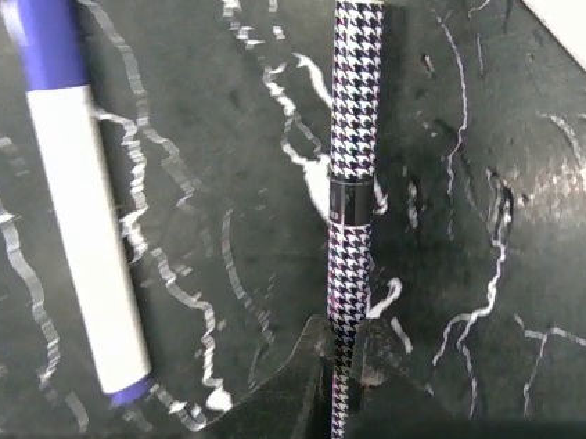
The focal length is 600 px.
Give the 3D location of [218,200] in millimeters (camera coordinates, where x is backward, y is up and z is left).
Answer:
(-167, 5, 19)

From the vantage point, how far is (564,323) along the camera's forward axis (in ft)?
0.505

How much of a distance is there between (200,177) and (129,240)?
0.030 metres

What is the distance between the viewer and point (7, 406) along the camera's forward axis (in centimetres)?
21.3

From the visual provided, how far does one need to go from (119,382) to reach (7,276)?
0.047m

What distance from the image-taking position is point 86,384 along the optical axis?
20.1 centimetres

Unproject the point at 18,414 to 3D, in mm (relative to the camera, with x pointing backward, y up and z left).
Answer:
(-213, -66, 92)

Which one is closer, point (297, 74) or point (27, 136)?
point (297, 74)

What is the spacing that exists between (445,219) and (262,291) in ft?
0.184

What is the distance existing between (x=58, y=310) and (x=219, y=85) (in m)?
0.089

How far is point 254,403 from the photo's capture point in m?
0.090

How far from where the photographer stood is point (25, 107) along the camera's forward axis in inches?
6.74

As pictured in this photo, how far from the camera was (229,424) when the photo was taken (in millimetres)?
82

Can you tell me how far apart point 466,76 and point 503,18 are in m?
0.015

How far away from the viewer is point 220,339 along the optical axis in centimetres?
18.3

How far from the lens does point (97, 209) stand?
0.171 m

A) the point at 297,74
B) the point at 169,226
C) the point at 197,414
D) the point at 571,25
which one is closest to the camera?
the point at 571,25

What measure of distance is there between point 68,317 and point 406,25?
5.18 inches

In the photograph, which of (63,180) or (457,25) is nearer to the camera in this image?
(457,25)

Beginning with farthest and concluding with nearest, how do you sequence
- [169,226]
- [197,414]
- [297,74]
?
[197,414] → [169,226] → [297,74]

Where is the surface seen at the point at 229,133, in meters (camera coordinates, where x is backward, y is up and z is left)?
(-0.159, 0.022, 0.016)

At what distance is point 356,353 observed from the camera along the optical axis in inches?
4.45

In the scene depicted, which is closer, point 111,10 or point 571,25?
point 571,25
